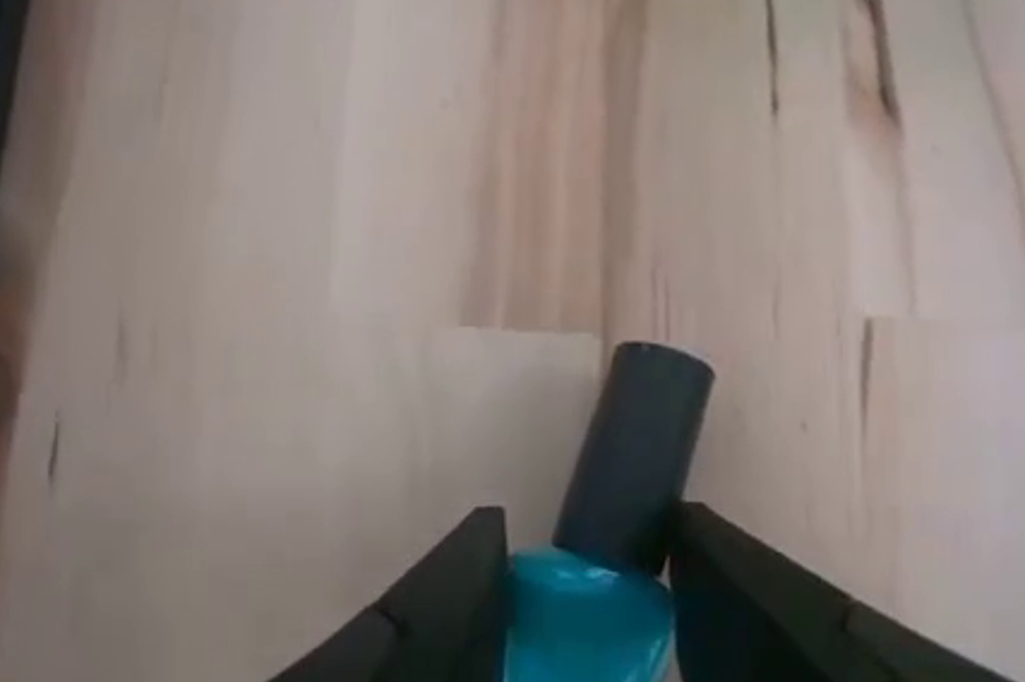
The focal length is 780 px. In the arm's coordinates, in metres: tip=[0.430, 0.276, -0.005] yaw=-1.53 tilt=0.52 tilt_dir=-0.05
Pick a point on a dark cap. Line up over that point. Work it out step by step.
Dark cap: pixel (632, 450)
Going straight down, the gripper lands at: (593, 532)
Gap right in the picture ≈ 0.003 m
Gap up in the picture ≈ 0.010 m
Picture right, in the arm's axes = (cos(yaw), sin(yaw)) = (cos(-1.53), sin(-1.53)) = (0.041, -0.999)
Picture up, in the arm's axes = (-sin(yaw), cos(yaw)) = (0.999, 0.041)
Move = gap right × picture right + gap up × picture up = 0.003 × (0.041, -0.999) + 0.010 × (0.999, 0.041) = (0.010, -0.003) m
Target = tip + move = (0.430, 0.276) + (0.010, -0.003) = (0.440, 0.273) m
Distance to move = √(0.010² + (-0.003)²) = 0.010 m
Lined up before moving (within 0.02 m)? 0.010 < 0.02, so yes
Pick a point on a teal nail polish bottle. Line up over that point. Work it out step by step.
Teal nail polish bottle: pixel (589, 654)
Going straight down, the gripper lands at: (593, 532)
Gap right in the picture ≈ -0.003 m
Gap up in the picture ≈ -0.014 m
Picture right, in the arm's axes = (cos(yaw), sin(yaw)) = (cos(-1.53), sin(-1.53)) = (0.041, -0.999)
Picture up, in the arm's axes = (-sin(yaw), cos(yaw)) = (0.999, 0.041)
Move = gap right × picture right + gap up × picture up = -0.003 × (0.041, -0.999) + (-0.014) × (0.999, 0.041) = (-0.014, 0.002) m
Target = tip + move = (0.430, 0.276) + (-0.014, 0.002) = (0.416, 0.278) m
Distance to move = √((-0.014)² + 0.002²) = 0.014 m
Lined up before moving (within 0.02 m)? 0.014 < 0.02, so yes
